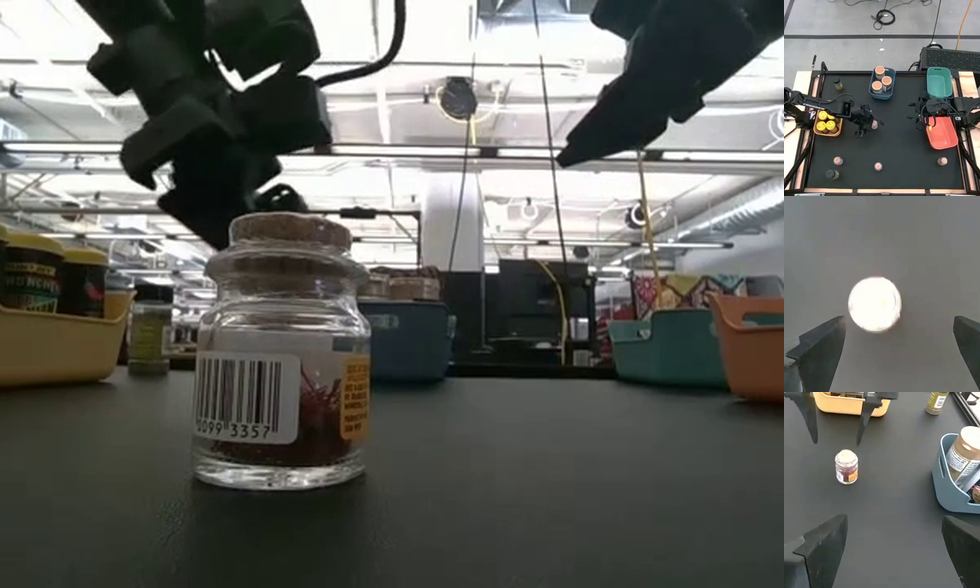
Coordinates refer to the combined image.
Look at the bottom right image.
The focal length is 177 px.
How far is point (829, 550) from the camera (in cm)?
7.5
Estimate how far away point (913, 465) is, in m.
0.390
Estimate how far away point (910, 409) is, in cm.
51.0
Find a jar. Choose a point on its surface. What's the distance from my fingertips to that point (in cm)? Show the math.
Where the fingertips would meet: at (897, 520), depth ≈ 10.9 cm
Jar: at (846, 466), depth ≈ 29.9 cm
Ahead = object depth - fingertip depth = 29.9 - 10.9 = 19.0 cm
Right of the fingertips ≈ -6.8 cm
Down from the fingertips ≈ -5.9 cm
Distance = sqrt(ahead^2 + right^2 + down^2) = sqrt(19.0^2 + (-6.8)^2 + (-5.9)^2) = 21.0 cm
